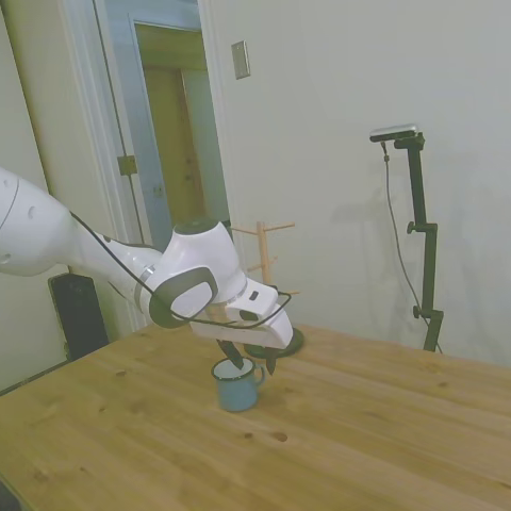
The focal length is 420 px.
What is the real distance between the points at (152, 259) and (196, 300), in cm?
10.1
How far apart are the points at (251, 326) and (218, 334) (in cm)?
8.5
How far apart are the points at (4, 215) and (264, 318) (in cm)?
38.7
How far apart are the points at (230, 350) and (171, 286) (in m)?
0.264
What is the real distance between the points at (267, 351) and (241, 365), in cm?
10.1
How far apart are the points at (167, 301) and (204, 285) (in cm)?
6.1
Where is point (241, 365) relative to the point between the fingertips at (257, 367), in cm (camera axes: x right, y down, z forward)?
-3.2, -0.3, 0.6
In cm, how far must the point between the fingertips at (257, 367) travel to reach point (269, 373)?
3.8
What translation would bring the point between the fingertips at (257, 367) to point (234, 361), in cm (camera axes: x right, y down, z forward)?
-4.4, -1.4, -0.4
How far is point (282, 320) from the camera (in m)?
0.704
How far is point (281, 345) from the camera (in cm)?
71.6
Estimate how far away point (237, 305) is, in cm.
68.0
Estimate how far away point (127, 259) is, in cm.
66.7
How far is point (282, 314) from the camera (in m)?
0.707
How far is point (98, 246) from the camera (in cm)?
62.7
